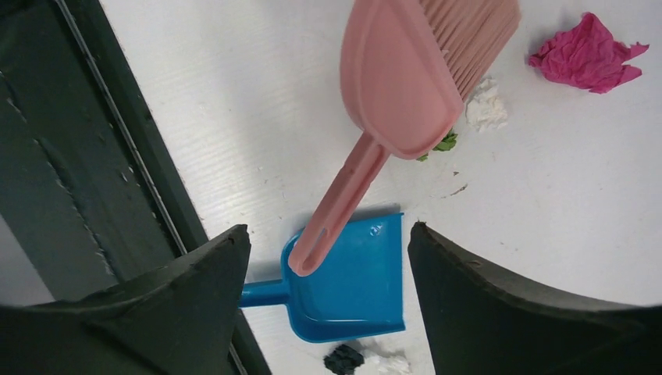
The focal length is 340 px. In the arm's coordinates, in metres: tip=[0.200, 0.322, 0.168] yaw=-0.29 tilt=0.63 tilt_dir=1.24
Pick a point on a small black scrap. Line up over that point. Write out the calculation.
Small black scrap: at (343, 359)
Spot straight below the gripper: (324, 168)
Error right in the image ~ 0.018 m
Error up in the image ~ -0.189 m
Image right, in the arm's axes = (cos(yaw), sin(yaw)) = (cos(-0.29), sin(-0.29)) = (0.958, -0.286)
Image up, in the arm's axes = (-sin(yaw), cos(yaw)) = (0.286, 0.958)
Move = error right * image right + error up * image up = 0.018 * (0.958, -0.286) + (-0.189) * (0.286, 0.958) = (-0.037, -0.186) m
Target = tip + move = (0.200, 0.322) + (-0.037, -0.186) = (0.163, 0.136) m
Length of the move = sqrt((-0.037)**2 + (-0.186)**2) = 0.190 m
Lined up to begin with (within 0.02 m)? 0.190 >= 0.02, so no
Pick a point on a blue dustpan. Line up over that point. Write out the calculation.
Blue dustpan: at (343, 301)
Spot straight below the gripper: (324, 168)
Error right in the image ~ 0.017 m
Error up in the image ~ -0.132 m
Image right, in the arm's axes = (cos(yaw), sin(yaw)) = (cos(-0.29), sin(-0.29)) = (0.958, -0.286)
Image up, in the arm's axes = (-sin(yaw), cos(yaw)) = (0.286, 0.958)
Move = error right * image right + error up * image up = 0.017 * (0.958, -0.286) + (-0.132) * (0.286, 0.958) = (-0.021, -0.131) m
Target = tip + move = (0.200, 0.322) + (-0.021, -0.131) = (0.179, 0.191) m
Length of the move = sqrt((-0.021)**2 + (-0.131)**2) = 0.133 m
Lined up to begin with (within 0.02 m)? 0.133 >= 0.02, so no
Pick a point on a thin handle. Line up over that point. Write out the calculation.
Thin handle: at (268, 293)
Spot straight below the gripper: (324, 168)
Error right in the image ~ -0.052 m
Error up in the image ~ -0.110 m
Image right, in the arm's axes = (cos(yaw), sin(yaw)) = (cos(-0.29), sin(-0.29)) = (0.958, -0.286)
Image up, in the arm's axes = (-sin(yaw), cos(yaw)) = (0.286, 0.958)
Move = error right * image right + error up * image up = -0.052 * (0.958, -0.286) + (-0.110) * (0.286, 0.958) = (-0.081, -0.091) m
Target = tip + move = (0.200, 0.322) + (-0.081, -0.091) = (0.119, 0.231) m
Length of the move = sqrt((-0.081)**2 + (-0.091)**2) = 0.122 m
Lined up to begin with (within 0.02 m)? 0.122 >= 0.02, so no
